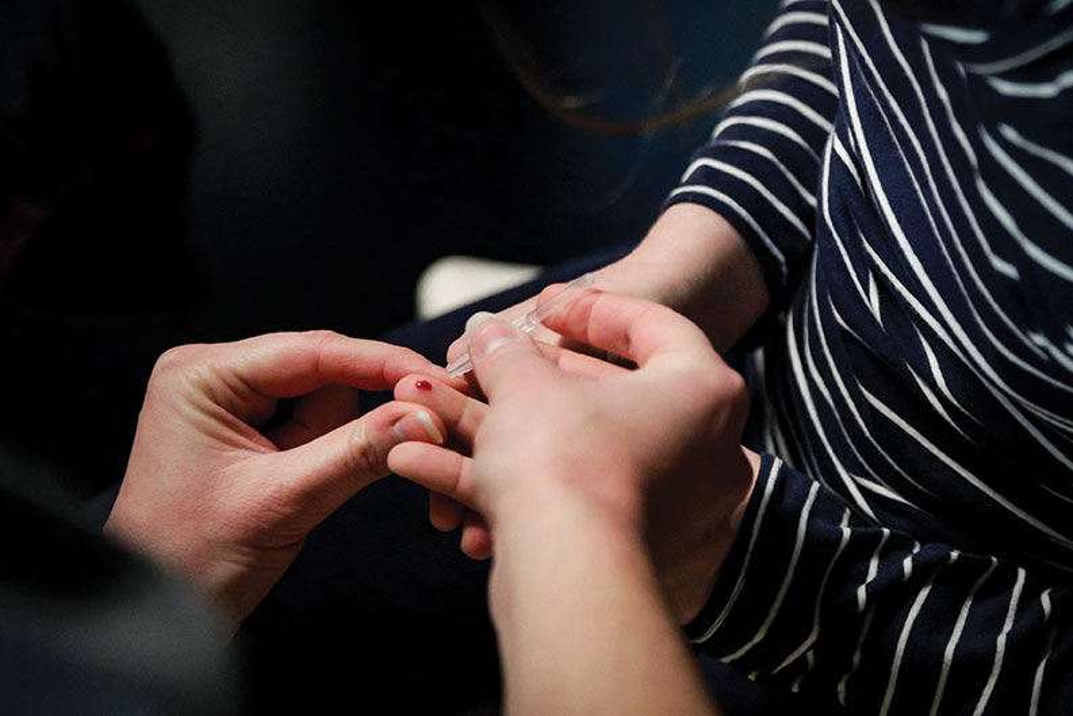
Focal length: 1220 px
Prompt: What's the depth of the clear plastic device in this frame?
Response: About 0.426 m

